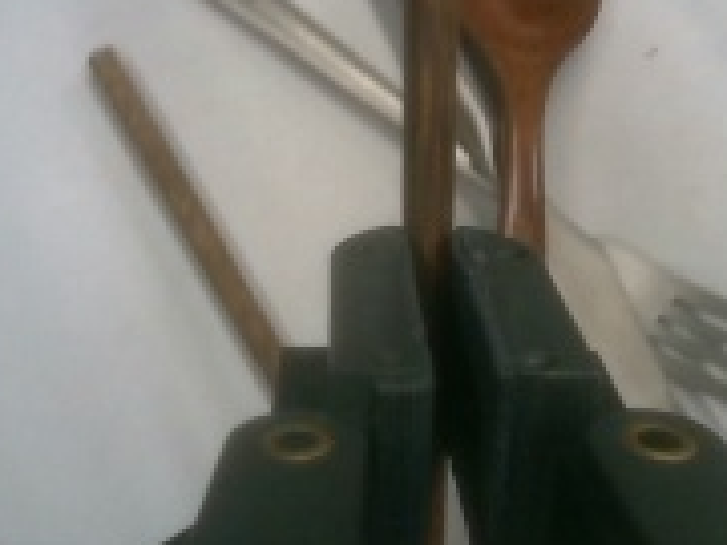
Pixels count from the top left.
Query: What is the distance between the camera and point x=195, y=304?
a. 189 millimetres
b. 382 millimetres
Result: a
Query: camera to point x=224, y=191 distance pls
a. 790 millimetres
b. 395 millimetres
c. 198 millimetres
d. 1576 millimetres
Result: c
Query: Estimate depth: point x=70, y=316.
a. 186 millimetres
b. 66 millimetres
c. 111 millimetres
Result: a
Query: What distance separates point x=14, y=272 from the camera?
a. 188 millimetres
b. 112 millimetres
c. 66 millimetres
d. 39 millimetres
Result: a
